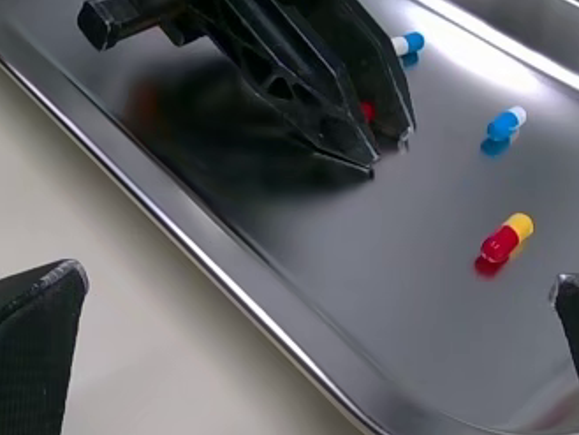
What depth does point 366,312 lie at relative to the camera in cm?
17.3

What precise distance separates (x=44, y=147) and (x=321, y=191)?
8.3 centimetres

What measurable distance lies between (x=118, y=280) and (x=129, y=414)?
38 millimetres

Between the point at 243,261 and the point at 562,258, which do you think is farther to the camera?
the point at 562,258

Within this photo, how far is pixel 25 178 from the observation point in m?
0.191

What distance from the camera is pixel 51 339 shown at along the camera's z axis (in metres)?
0.087

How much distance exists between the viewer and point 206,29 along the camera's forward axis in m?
0.216

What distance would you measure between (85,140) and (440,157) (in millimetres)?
114

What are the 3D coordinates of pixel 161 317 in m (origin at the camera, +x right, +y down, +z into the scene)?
(-0.031, 0.024, 0.161)

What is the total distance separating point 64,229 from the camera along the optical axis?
178mm

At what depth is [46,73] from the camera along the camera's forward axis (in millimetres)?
196

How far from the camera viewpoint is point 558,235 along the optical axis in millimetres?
206

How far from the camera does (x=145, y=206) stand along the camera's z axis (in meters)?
0.161

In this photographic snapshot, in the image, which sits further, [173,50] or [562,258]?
[173,50]

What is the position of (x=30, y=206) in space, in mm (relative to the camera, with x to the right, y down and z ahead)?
(-70, -3, 183)

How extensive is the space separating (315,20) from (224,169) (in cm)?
6.7

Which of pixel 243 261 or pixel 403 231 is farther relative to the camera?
pixel 403 231

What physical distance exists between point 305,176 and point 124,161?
0.060 metres

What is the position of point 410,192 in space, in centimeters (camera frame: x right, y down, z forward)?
(3.7, -0.7, 21.1)

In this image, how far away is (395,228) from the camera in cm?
19.9

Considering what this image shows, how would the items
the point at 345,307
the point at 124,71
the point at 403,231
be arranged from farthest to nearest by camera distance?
1. the point at 124,71
2. the point at 403,231
3. the point at 345,307

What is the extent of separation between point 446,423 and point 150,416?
0.198ft

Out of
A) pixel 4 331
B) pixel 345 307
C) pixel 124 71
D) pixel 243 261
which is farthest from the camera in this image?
pixel 124 71
